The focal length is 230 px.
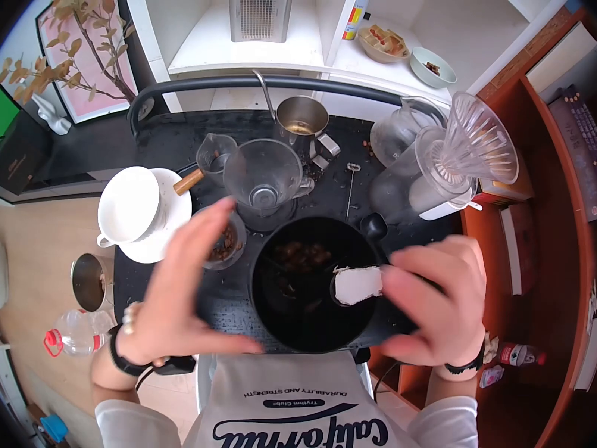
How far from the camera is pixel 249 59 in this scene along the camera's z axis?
0.38 m

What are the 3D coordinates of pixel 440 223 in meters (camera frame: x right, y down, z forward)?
(0.282, -0.001, 0.394)

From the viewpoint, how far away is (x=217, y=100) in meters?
0.75

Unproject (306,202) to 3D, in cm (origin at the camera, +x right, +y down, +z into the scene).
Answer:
(1.2, -3.2, 34.0)

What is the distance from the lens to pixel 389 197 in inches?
13.74

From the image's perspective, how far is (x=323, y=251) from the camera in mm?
192

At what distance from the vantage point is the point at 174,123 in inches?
13.69

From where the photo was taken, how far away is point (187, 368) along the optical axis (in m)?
0.19

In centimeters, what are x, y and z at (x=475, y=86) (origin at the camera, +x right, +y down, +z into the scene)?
(40.6, -32.1, 34.0)

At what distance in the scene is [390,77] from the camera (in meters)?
0.42

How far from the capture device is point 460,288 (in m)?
0.09

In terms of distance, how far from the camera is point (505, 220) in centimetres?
47.7
